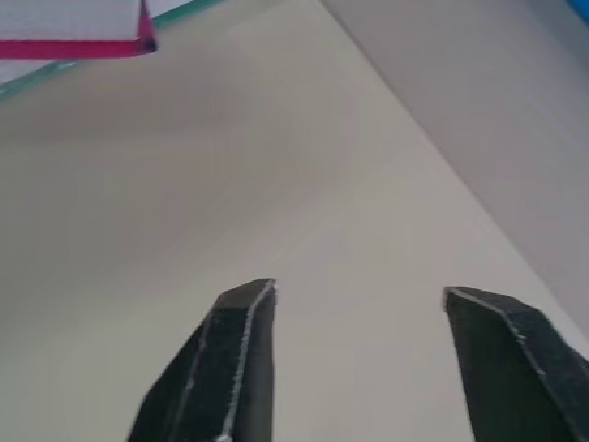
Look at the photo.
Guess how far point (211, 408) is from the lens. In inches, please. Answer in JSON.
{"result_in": 2.4}

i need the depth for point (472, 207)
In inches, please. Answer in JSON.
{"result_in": 10.2}

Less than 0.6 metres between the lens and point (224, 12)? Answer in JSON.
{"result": true}

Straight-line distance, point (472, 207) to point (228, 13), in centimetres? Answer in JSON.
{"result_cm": 15.4}

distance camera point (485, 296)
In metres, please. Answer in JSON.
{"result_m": 0.085}

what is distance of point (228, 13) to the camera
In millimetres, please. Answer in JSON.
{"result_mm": 252}

